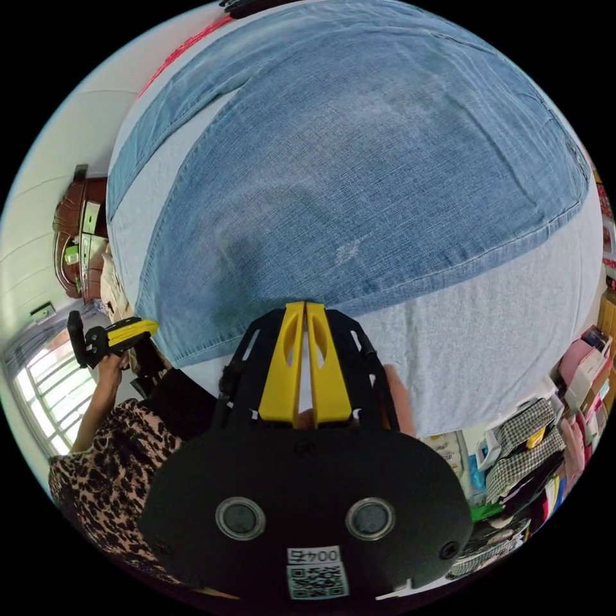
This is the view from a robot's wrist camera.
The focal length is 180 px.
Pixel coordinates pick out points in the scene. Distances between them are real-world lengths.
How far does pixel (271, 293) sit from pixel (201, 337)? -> Roughly 7.2 inches.
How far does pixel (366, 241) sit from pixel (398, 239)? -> Roughly 1.2 inches.
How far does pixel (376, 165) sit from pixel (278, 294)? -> Roughly 6.7 inches.
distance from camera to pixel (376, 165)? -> 4.8 inches from the camera.
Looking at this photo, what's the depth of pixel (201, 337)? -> It's roughly 11.5 inches from the lens.
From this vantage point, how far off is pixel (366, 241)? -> That's 6.1 inches.
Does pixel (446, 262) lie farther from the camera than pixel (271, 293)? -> no
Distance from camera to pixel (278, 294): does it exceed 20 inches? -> no
